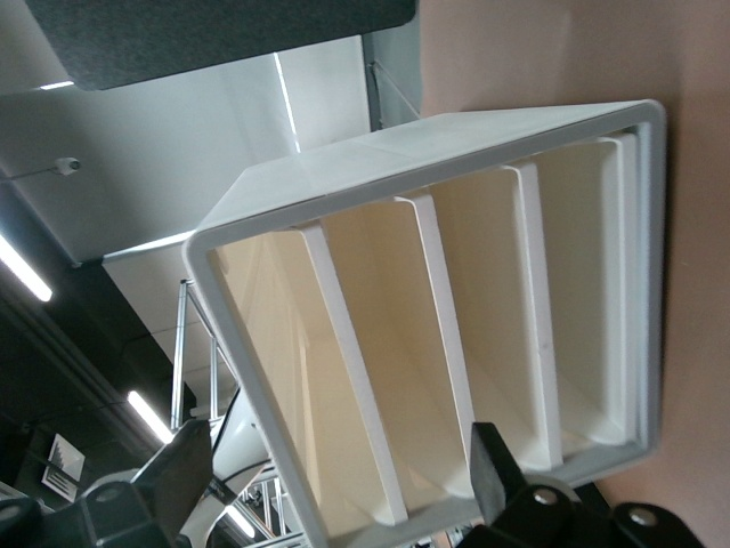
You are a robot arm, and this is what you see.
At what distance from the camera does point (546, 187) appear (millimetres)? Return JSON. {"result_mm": 285}
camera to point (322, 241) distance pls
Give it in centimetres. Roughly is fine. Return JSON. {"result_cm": 25}
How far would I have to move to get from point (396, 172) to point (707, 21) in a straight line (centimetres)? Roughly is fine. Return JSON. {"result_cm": 18}
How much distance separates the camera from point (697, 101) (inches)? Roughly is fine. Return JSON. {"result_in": 10}
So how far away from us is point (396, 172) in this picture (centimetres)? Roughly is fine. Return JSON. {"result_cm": 24}
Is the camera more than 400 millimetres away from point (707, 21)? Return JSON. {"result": false}
